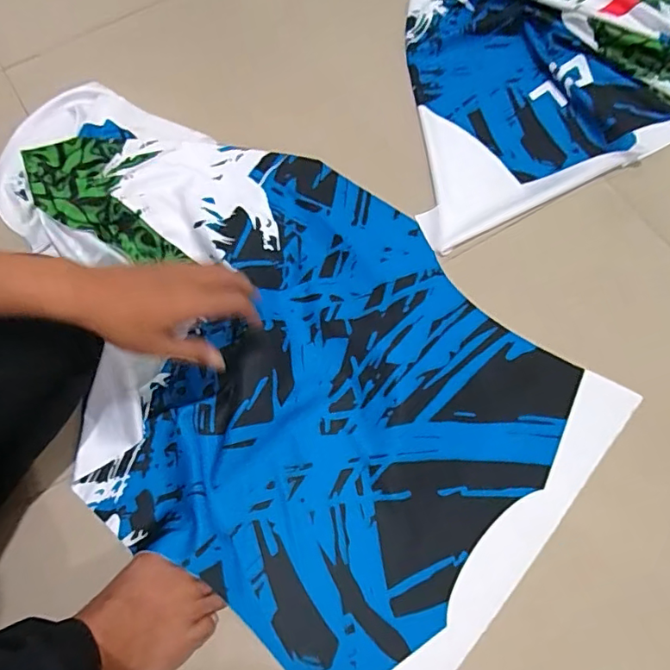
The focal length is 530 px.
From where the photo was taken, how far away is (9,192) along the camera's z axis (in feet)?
2.279

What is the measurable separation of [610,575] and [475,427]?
7.61 inches

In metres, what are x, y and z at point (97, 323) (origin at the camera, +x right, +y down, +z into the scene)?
(-0.198, -0.009, 0.434)

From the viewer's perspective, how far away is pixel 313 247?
0.655m

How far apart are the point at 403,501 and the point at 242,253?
0.327 meters

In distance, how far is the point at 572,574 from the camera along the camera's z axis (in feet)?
1.736

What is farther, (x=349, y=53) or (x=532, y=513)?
(x=349, y=53)

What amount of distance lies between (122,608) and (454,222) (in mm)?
554

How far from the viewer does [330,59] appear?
1130 millimetres

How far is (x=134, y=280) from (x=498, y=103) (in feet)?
1.812

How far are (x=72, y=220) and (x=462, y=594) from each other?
1.990ft

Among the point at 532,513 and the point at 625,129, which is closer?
the point at 532,513

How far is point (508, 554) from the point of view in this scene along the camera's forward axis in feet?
1.735

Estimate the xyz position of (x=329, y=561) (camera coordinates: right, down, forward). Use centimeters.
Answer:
(-0.5, 22.7, 51.7)

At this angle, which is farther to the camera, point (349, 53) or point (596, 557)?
point (349, 53)

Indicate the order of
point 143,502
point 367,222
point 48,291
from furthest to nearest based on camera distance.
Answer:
1. point 367,222
2. point 143,502
3. point 48,291

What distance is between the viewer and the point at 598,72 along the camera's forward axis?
29.93 inches

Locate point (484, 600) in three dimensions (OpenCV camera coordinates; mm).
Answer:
(145, 259, 509)

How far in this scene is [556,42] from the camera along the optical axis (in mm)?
772

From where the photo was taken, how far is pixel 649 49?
0.743 metres

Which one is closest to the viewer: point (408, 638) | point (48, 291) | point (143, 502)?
point (48, 291)

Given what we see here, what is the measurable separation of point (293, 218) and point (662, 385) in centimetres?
48.4

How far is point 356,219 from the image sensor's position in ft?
2.189
